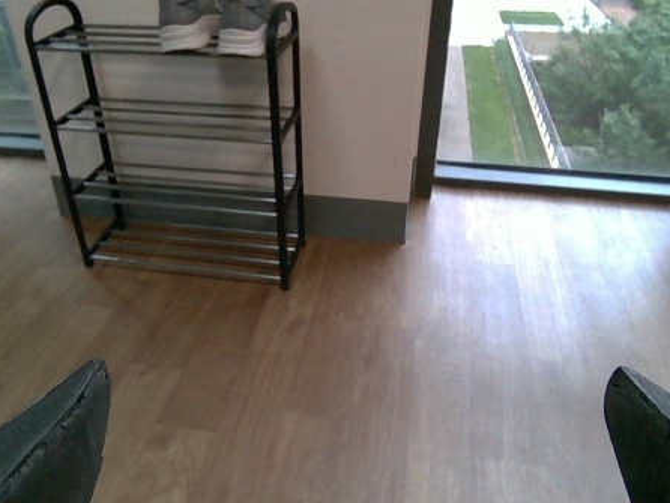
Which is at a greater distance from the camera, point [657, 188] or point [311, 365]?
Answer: point [657, 188]
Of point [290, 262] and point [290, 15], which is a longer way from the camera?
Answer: point [290, 262]
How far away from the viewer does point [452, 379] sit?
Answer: 109.1 centimeters
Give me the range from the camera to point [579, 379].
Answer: 109.8 centimeters
